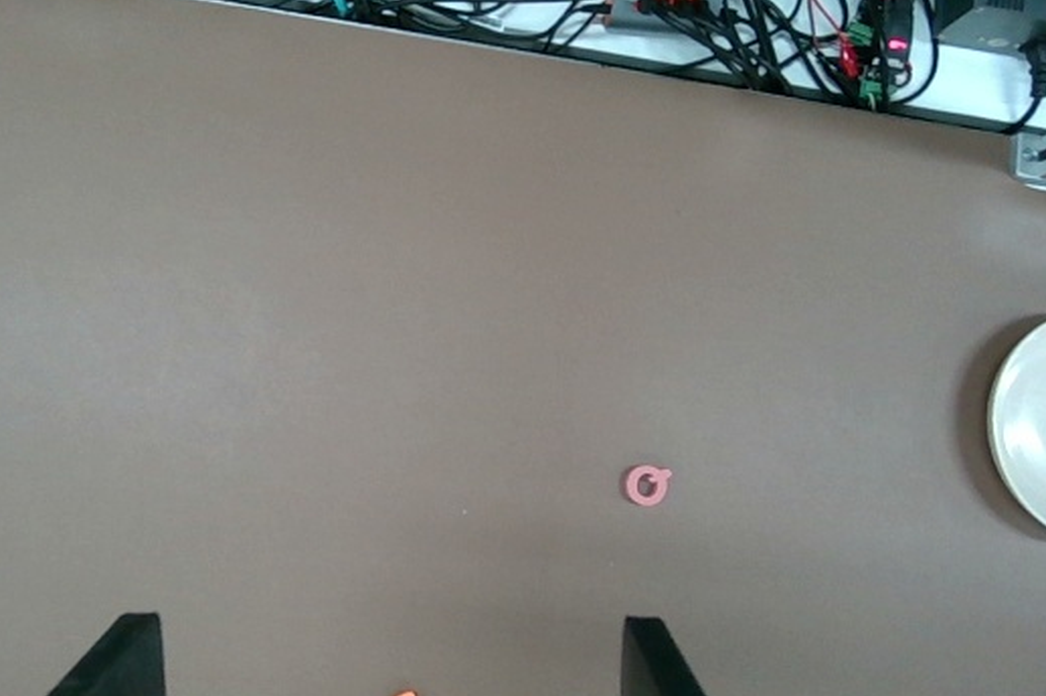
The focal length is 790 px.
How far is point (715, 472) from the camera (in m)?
0.649
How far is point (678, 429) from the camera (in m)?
0.650
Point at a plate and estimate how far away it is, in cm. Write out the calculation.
Position in the image: (1034, 407)
Opposite edges: (1035, 330), (1035, 516)
Span in pixels = 516 - 330 = 186 px
Physical span ≈ 15.7 cm
Depth = focal length · physical span / span in pixels = 790 · 15.7 / 186 = 66.7 cm
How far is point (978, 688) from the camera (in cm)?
65.0
